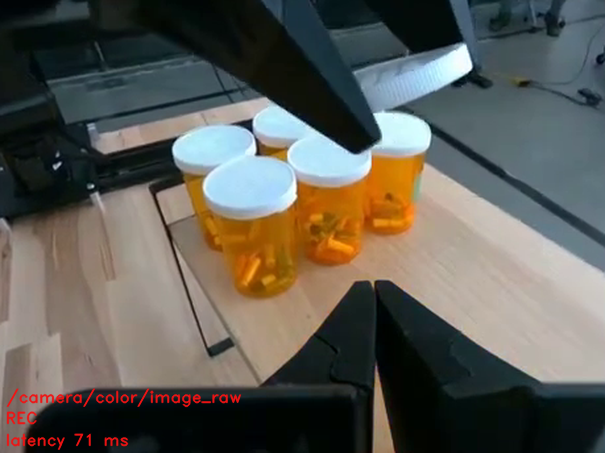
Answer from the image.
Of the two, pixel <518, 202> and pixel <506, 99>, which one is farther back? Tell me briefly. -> Pixel <506, 99>, I'd say.
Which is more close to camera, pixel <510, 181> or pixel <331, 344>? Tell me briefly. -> Pixel <331, 344> is closest.
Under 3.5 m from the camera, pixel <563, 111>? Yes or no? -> Yes.
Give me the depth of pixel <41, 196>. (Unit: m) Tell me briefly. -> It's about 0.55 m away.
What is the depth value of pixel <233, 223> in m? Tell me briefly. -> Looks like 0.20 m.
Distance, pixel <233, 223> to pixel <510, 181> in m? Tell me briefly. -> That's roughly 2.03 m.
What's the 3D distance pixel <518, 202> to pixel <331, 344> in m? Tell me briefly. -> Close to 2.00 m.
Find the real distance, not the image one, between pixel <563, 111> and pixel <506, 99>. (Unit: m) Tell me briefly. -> Around 0.34 m.
